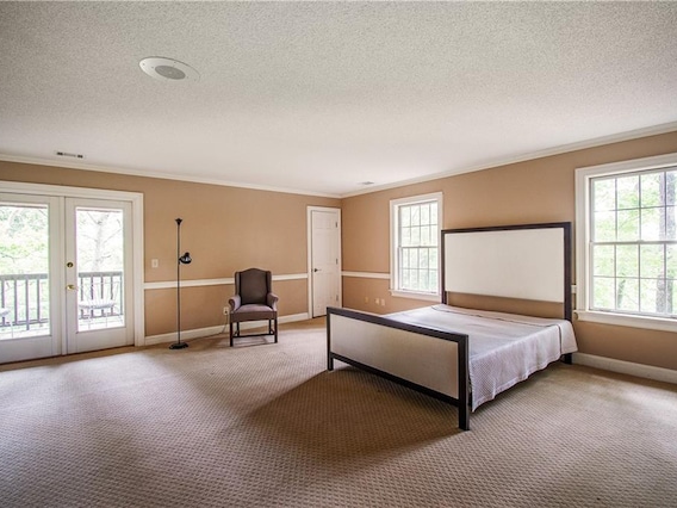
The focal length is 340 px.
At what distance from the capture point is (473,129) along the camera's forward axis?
126 inches

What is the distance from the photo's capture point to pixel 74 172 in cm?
438

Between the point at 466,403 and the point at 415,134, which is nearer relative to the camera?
the point at 466,403

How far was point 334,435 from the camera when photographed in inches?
94.3

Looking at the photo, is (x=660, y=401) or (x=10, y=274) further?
(x=10, y=274)

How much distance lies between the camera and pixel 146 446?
2.32 meters

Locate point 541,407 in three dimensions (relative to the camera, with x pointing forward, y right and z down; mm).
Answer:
(2753, 1667, 1253)

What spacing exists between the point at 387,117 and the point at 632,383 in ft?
11.0

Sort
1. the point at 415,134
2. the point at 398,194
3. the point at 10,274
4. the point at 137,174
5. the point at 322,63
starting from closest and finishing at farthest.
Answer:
the point at 322,63 < the point at 415,134 < the point at 10,274 < the point at 137,174 < the point at 398,194

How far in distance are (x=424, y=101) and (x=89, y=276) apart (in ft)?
14.9

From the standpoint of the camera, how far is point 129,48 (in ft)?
6.27

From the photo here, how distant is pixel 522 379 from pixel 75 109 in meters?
4.32

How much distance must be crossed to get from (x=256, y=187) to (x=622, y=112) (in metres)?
4.79

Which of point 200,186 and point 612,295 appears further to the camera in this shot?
point 200,186

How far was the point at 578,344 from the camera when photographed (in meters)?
3.71

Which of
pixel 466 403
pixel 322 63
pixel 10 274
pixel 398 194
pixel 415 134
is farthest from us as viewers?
pixel 398 194

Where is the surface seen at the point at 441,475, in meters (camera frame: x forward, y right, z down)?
(1.97, 0.60, 1.28)

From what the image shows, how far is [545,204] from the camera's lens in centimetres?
394

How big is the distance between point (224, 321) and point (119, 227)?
78.8 inches

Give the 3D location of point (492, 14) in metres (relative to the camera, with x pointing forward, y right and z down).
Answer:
(1.63, 0.75, -1.16)

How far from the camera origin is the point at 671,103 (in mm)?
2646

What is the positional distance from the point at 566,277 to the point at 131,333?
553 centimetres

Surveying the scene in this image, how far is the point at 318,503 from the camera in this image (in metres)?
1.77
